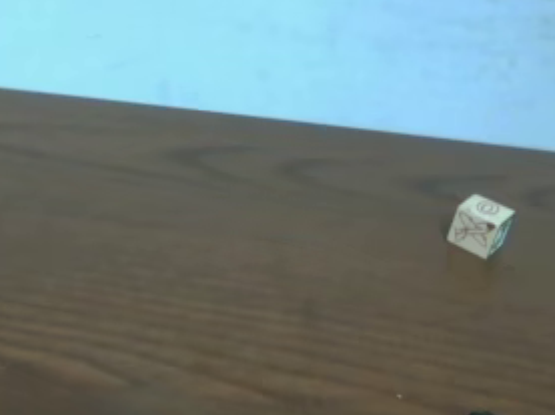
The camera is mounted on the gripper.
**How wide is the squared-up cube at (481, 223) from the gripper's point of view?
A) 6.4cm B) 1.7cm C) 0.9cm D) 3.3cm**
D

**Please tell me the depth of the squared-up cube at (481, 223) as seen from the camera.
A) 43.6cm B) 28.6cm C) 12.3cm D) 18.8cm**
A

